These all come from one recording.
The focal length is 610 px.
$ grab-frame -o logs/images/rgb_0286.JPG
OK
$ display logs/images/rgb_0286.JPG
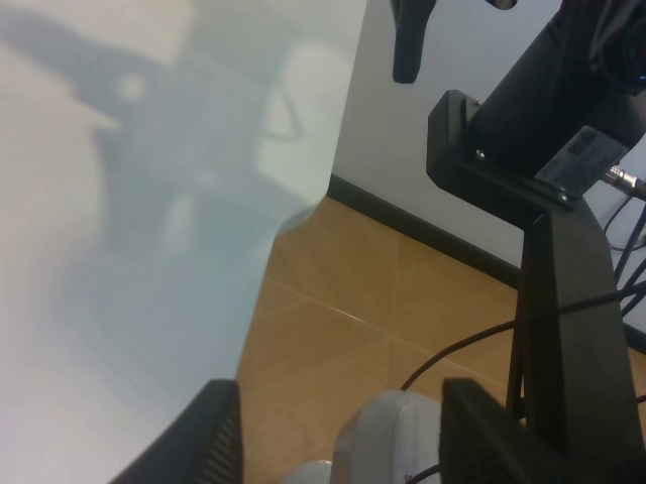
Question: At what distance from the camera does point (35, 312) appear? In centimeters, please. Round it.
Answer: Approximately 25 centimetres

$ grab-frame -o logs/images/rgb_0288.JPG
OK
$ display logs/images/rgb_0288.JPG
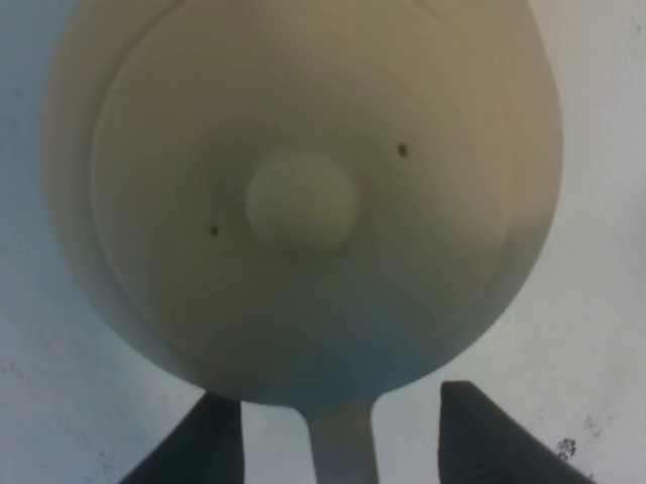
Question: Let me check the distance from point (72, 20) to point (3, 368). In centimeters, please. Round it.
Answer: Approximately 9 centimetres

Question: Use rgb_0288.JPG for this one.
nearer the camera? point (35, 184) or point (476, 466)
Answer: Point (476, 466)

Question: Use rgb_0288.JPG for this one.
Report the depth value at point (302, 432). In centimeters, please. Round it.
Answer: Approximately 17 centimetres

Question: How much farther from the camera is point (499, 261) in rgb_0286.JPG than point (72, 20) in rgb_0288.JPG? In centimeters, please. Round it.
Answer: 175 centimetres

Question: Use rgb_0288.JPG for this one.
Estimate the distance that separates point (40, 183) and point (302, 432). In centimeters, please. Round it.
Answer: Approximately 9 centimetres

